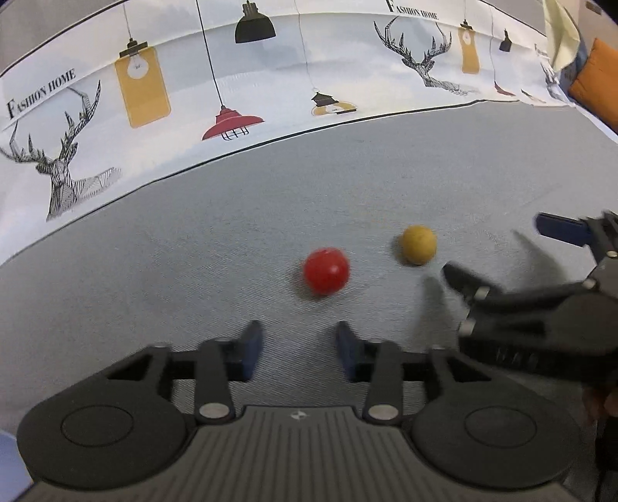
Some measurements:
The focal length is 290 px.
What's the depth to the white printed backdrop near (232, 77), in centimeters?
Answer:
around 33.4 centimeters
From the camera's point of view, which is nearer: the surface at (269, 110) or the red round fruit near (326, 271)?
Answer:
the red round fruit near (326, 271)
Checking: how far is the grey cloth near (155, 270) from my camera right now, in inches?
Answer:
around 8.2 inches
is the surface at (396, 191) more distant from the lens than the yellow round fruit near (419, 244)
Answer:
yes
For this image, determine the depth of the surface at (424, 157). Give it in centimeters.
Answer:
around 28.3 centimeters
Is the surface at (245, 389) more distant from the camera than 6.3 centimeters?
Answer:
yes
